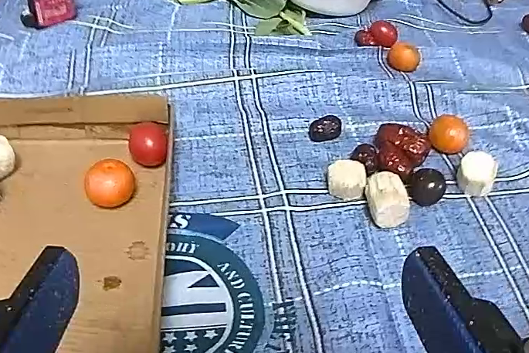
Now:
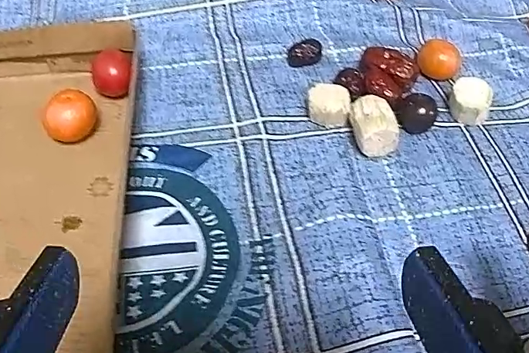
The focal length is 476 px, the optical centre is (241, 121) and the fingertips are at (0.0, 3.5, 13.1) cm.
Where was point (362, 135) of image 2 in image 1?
[376, 208]
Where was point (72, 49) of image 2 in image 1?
[110, 118]
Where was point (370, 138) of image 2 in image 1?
[383, 212]
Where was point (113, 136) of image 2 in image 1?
[149, 204]
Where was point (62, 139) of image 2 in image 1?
[102, 204]
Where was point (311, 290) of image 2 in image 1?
[327, 348]
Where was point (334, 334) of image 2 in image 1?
out of view
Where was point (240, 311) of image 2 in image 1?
out of view
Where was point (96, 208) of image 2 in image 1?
[134, 269]
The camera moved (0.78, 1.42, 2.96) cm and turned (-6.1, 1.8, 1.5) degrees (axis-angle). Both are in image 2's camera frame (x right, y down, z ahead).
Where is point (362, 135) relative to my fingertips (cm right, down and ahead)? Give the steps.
Same point in image 1: (376, 208)
Lens distortion: too large to triangulate
Depth ≈ 26.6 cm
Right of the camera = (x - centre x) * depth / focal length = (362 - 241) * 26.6 / 476 = 6.8 cm
Down from the camera = (y - centre y) * depth / focal length = (135 - 121) * 26.6 / 476 = 0.8 cm
From the fingertips = (right, down, depth) - fingertips = (6.8, 0.8, 26.6) - (0.0, 3.5, 13.1) = (6.8, -2.7, 13.5) cm
Is that point where the fingertips would close? no
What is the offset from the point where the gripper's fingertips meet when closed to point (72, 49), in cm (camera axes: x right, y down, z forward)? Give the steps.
Same point in image 1: (110, 118)
Lens distortion: too large to triangulate
Depth ≈ 32.0 cm
Right of the camera ≈ -11.9 cm
Down from the camera ≈ -5.2 cm
From the fingertips = (right, down, depth) - fingertips = (-11.9, -5.2, 32.0) - (0.0, 3.5, 13.1) = (-11.9, -8.7, 18.9) cm
Is that point where the fingertips would close? no
